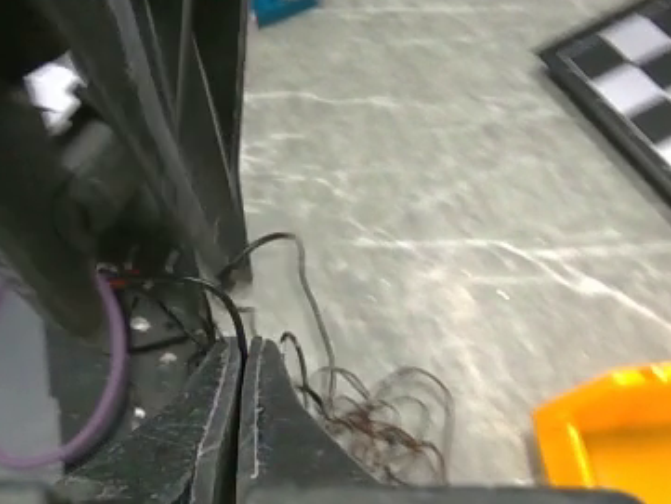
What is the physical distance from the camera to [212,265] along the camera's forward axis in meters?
0.15

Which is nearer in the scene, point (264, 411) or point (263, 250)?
point (264, 411)

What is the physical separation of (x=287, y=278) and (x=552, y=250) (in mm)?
190

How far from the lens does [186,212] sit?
0.483ft

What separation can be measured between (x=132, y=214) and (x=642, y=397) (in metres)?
0.34

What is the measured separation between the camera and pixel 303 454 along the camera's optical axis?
0.283 ft

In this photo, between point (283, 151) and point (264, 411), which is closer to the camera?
point (264, 411)

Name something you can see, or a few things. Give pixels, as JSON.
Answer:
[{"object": "black wire", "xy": [227, 302]}]

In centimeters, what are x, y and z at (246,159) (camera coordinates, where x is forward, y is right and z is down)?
(60.3, -7.4, -7.7)

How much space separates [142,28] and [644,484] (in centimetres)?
41.4

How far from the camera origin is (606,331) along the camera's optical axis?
0.49 meters

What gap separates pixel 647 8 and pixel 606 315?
26.0 centimetres

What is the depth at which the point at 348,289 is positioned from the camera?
53.3cm

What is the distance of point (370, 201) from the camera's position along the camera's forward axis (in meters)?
0.57

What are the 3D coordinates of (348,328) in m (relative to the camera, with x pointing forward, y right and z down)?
(0.518, 0.008, 0.054)

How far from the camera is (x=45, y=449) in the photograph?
0.50 meters

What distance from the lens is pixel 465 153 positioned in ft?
1.90
